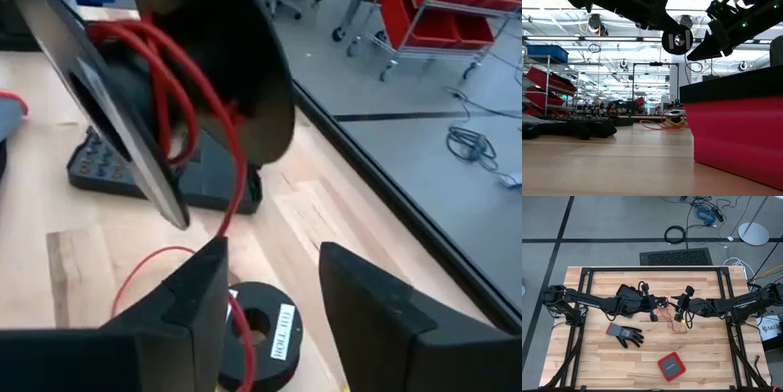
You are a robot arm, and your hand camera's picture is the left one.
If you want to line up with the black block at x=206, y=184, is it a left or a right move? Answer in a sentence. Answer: Pretty sure it's left.
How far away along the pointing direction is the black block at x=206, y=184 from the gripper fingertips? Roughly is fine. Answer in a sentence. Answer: It's 26 cm.
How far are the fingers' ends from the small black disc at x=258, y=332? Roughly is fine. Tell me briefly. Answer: Approximately 16 cm.
